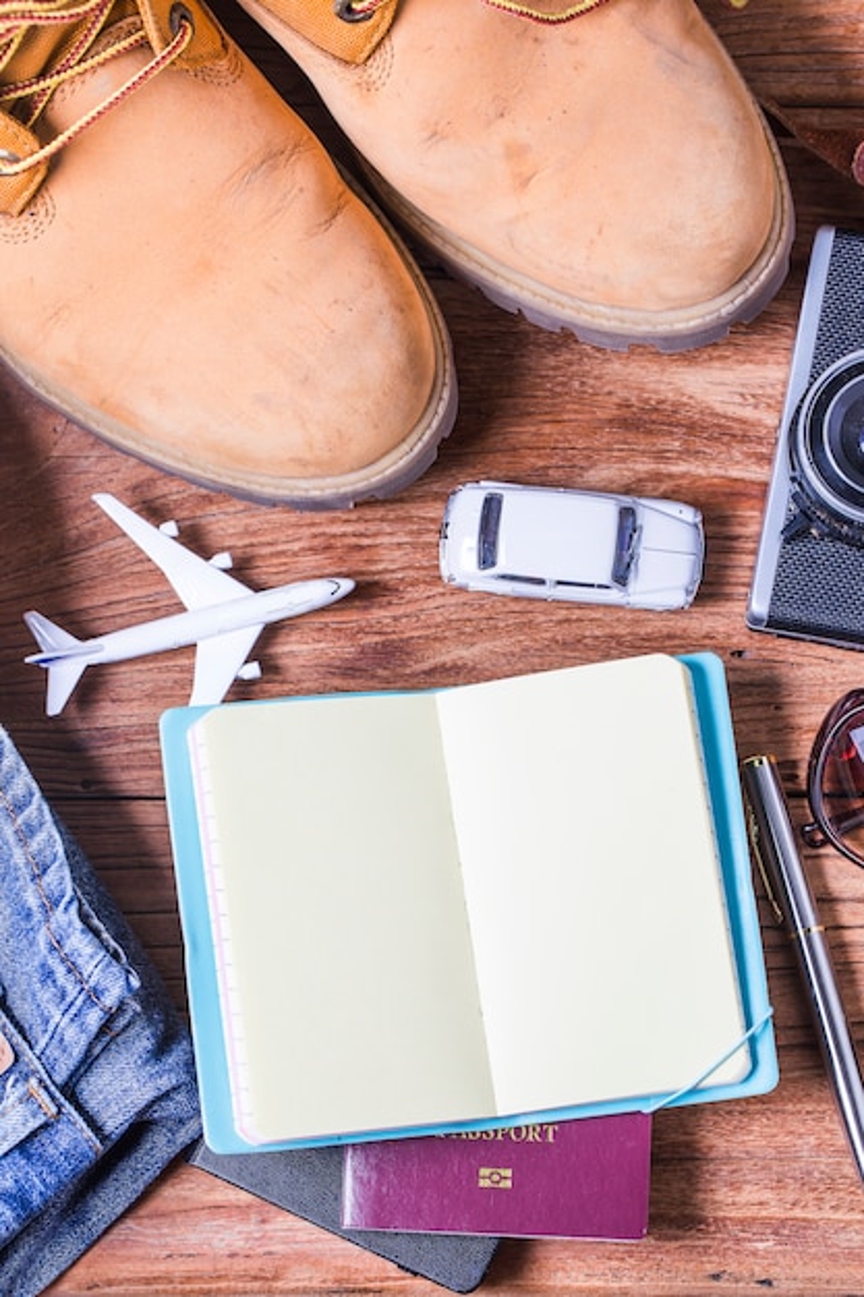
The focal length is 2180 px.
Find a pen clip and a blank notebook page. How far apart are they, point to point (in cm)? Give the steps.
Pen clip: at (761, 867), depth ~ 64.2 cm
Blank notebook page: at (593, 883), depth ~ 61.5 cm
Offset in the image plane ~ 5.1 cm
Depth offset = 64.2 - 61.5 = 2.7 cm
Straight-line distance = sqrt(offset in the image plane**2 + depth offset**2) = sqrt(5.1**2 + 2.7**2) = 5.8 cm
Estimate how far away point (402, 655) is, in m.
0.65
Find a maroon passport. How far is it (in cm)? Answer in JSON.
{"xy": [506, 1182], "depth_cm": 62.2}
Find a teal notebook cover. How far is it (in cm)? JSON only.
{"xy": [734, 906], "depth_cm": 62.0}
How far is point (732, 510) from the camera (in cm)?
64.9
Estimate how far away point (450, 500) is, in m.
0.64
